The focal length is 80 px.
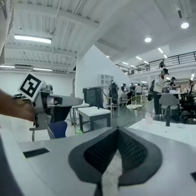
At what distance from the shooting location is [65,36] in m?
2.07

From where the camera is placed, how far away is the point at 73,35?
2.04m

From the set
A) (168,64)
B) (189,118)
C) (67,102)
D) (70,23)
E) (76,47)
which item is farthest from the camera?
(168,64)

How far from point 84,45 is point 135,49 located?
6193 millimetres

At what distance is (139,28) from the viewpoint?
3627 mm

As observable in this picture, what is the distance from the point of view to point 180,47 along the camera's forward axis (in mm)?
2966

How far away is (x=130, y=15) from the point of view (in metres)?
2.79

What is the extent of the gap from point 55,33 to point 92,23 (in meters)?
1.21

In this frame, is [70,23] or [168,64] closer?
[70,23]

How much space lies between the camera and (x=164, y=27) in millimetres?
2699

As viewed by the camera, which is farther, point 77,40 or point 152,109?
point 152,109

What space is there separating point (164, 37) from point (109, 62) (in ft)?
16.73

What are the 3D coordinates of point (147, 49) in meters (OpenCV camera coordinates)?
(4.323, -4.376, 5.322)

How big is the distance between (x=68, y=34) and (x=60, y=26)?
39.3 cm

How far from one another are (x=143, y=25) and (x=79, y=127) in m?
6.63

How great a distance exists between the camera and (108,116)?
4.786 feet

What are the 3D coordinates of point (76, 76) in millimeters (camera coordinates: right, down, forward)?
(-828, -786, 2932)

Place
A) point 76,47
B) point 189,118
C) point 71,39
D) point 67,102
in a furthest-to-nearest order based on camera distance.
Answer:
point 76,47 > point 71,39 > point 189,118 > point 67,102

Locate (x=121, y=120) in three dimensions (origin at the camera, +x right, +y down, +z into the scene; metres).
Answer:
(0.688, 0.699, 2.283)

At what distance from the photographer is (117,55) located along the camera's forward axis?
760.1cm

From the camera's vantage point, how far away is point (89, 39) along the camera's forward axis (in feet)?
6.33

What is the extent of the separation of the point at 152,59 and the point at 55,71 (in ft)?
29.70
